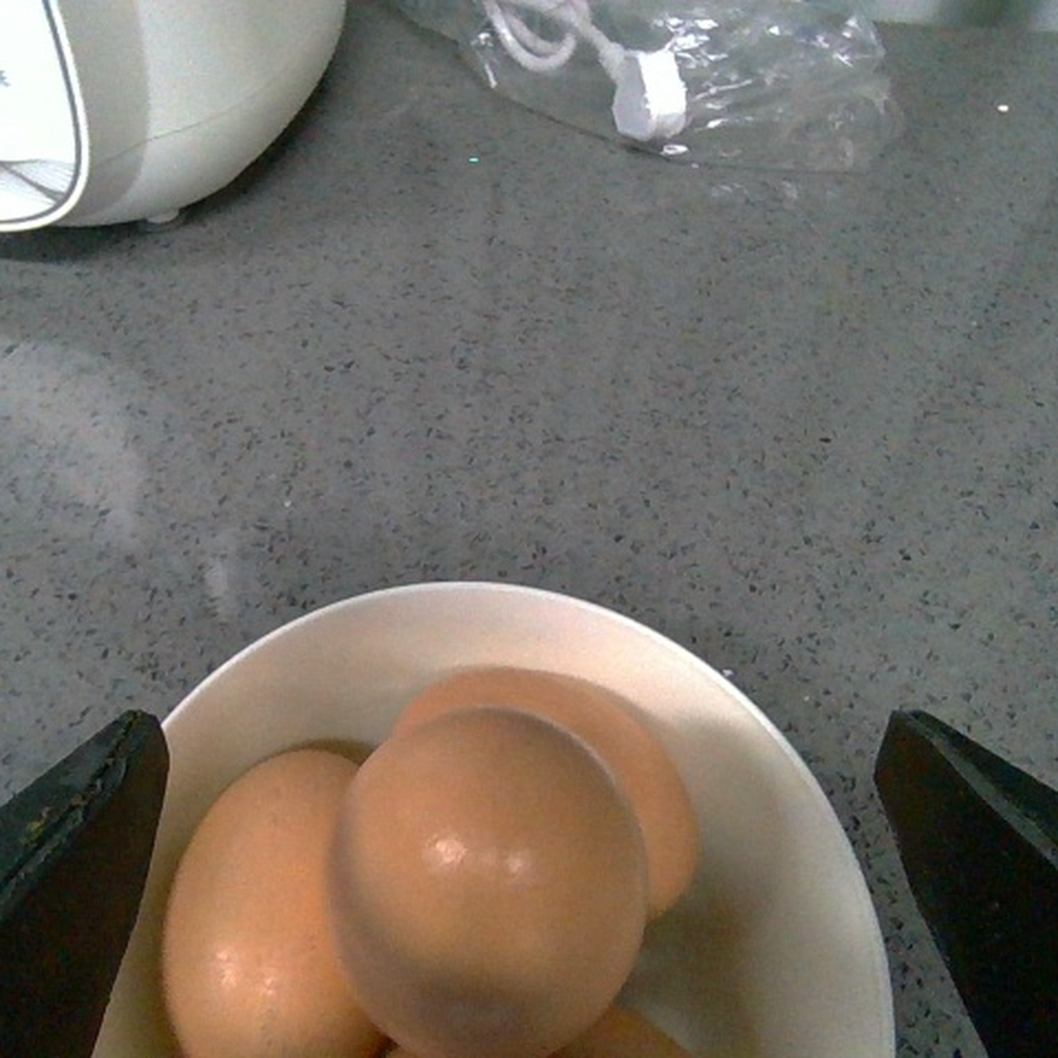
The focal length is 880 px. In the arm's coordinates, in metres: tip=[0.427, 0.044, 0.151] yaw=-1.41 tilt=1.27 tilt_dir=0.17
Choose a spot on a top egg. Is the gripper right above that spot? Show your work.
Top egg: pixel (488, 880)
Going straight down, the gripper lands at: (500, 736)
Error right in the image ~ -0.002 m
Error up in the image ~ -0.016 m
Image right, in the arm's axes = (cos(yaw), sin(yaw)) = (cos(-1.41), sin(-1.41)) = (0.160, -0.987)
Image up, in the arm's axes = (-sin(yaw), cos(yaw)) = (0.987, 0.160)
Move = error right * image right + error up * image up = -0.002 * (0.160, -0.987) + (-0.016) * (0.987, 0.160) = (-0.016, -0.001) m
New position = tip + move = (0.427, 0.044) + (-0.016, -0.001) = (0.411, 0.043) m
Length of the move = sqrt((-0.016)**2 + (-0.001)**2) = 0.016 m
Lined up (within 0.02 m)? 0.016 < 0.02, so yes
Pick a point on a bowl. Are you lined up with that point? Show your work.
Bowl: pixel (763, 796)
Going straight down, the gripper lands at: (500, 736)
Error right in the image ~ 0.044 m
Error up in the image ~ 0.013 m, ignoring height (the point only appears below the landing spot because of the viewpoint)
Image right, in the arm's axes = (cos(yaw), sin(yaw)) = (cos(-1.41), sin(-1.41)) = (0.160, -0.987)
Image up, in the arm's axes = (-sin(yaw), cos(yaw)) = (0.987, 0.160)
Move = error right * image right + error up * image up = 0.044 * (0.160, -0.987) + 0.013 * (0.987, 0.160) = (0.020, -0.041) m
New position = tip + move = (0.427, 0.044) + (0.020, -0.041) = (0.447, 0.003) m
Length of the move = sqrt(0.020**2 + (-0.041)**2) = 0.046 m
Lined up (within 0.02 m)? 0.046 >= 0.02, so no
